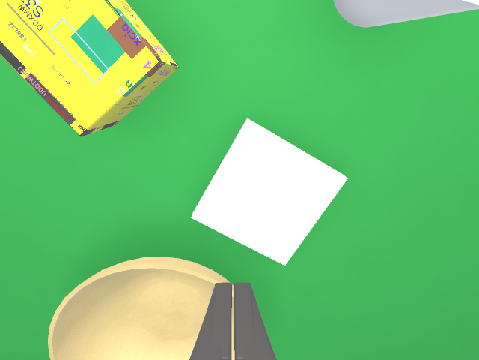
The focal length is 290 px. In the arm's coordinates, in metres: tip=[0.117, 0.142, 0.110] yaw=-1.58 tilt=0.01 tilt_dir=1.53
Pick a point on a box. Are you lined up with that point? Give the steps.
Box: pixel (84, 57)
Where the gripper would land: (234, 209)
Error right in the image ~ -0.075 m
Error up in the image ~ 0.099 m
Image right, in the arm's axes = (cos(yaw), sin(yaw)) = (cos(-1.58), sin(-1.58)) = (-0.009, -1.000)
Image up, in the arm's axes = (-sin(yaw), cos(yaw)) = (1.000, -0.009)
Move = error right * image right + error up * image up = -0.075 * (-0.009, -1.000) + 0.099 * (1.000, -0.009) = (0.100, 0.074) m
Target = tip + move = (0.117, 0.142) + (0.100, 0.074) = (0.217, 0.216) m
Distance to move = sqrt(0.100**2 + 0.074**2) = 0.124 m
Lined up (within 0.02 m)? 0.124 >= 0.02, so no
